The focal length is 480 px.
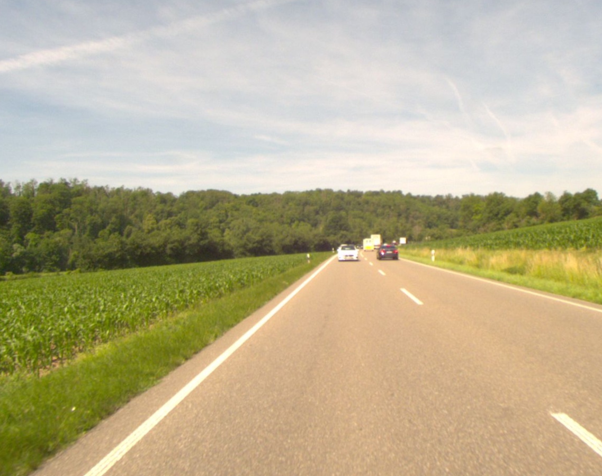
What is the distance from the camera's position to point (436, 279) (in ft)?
65.8

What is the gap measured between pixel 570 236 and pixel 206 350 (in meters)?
22.7

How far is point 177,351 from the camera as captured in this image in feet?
24.5

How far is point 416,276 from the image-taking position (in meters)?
22.3

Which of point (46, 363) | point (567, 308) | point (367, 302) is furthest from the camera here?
point (367, 302)

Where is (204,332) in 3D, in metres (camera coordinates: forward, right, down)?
(9.08, -1.70, 1.74)

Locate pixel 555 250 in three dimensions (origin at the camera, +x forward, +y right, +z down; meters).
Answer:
(23.76, 13.33, 0.62)

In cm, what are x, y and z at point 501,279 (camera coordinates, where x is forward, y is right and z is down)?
(1812, 795, 164)

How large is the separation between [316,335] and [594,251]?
16530mm

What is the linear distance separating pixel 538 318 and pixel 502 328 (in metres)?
1.64

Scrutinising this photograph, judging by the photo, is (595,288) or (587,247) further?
(587,247)

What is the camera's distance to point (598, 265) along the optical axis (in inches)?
658

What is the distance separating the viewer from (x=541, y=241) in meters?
27.9

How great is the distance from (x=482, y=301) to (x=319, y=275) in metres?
12.5

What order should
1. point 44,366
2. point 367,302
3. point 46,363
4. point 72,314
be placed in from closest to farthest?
1. point 44,366
2. point 46,363
3. point 367,302
4. point 72,314

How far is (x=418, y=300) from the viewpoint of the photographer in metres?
13.4

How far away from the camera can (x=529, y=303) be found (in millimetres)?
11963

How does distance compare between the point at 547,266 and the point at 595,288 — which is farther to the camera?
the point at 547,266

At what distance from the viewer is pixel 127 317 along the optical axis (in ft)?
43.2

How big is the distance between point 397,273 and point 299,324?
1572 centimetres

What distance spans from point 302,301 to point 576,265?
11638 mm

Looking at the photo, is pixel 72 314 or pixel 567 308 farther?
pixel 72 314

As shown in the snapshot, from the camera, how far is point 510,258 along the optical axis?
25935mm
